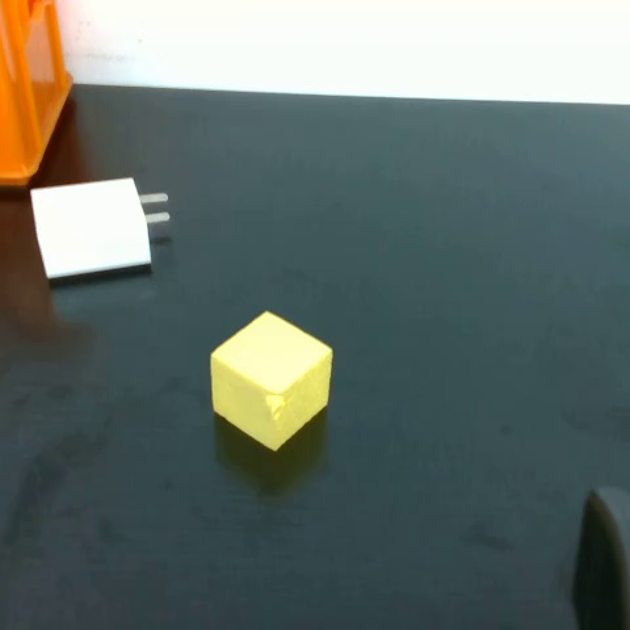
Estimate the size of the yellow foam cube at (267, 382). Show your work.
True span ≈ 5.0 cm
Endpoints: (237, 427), (302, 331)
Apparent span = sqrt((302 - 237)^2 + (427 - 331)^2) = 116 px
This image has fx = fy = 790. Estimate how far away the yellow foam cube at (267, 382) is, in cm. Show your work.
Distance = focal length * true span / apparent span = 790 * 5.0 / 116 = 34.1 cm
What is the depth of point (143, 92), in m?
0.563
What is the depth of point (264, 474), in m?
0.329
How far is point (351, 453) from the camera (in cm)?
34.1
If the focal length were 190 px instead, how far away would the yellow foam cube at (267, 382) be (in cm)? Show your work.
Distance = focal length * true span / apparent span = 190 * 5.0 / 116 = 8.2 cm
